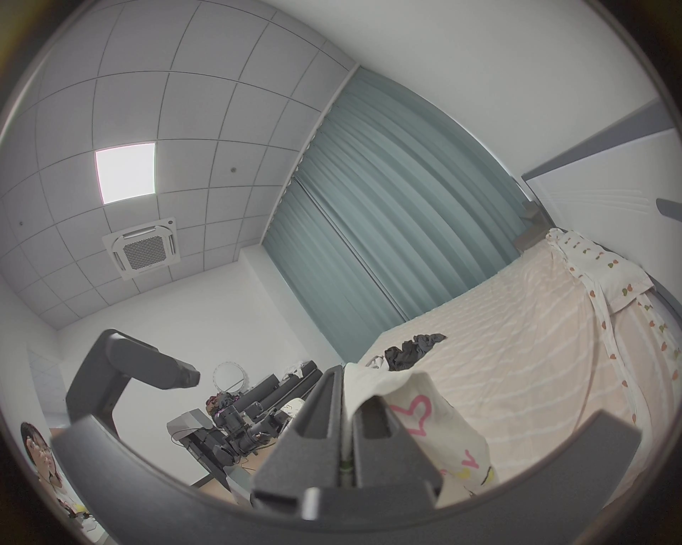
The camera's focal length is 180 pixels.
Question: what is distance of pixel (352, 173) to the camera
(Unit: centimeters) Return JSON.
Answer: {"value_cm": 195}

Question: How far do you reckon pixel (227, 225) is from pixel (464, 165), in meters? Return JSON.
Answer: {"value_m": 3.08}

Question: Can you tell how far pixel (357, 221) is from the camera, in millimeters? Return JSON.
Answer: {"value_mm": 2103}

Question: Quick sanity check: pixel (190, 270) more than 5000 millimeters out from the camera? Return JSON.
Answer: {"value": false}

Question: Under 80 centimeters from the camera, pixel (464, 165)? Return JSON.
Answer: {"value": false}

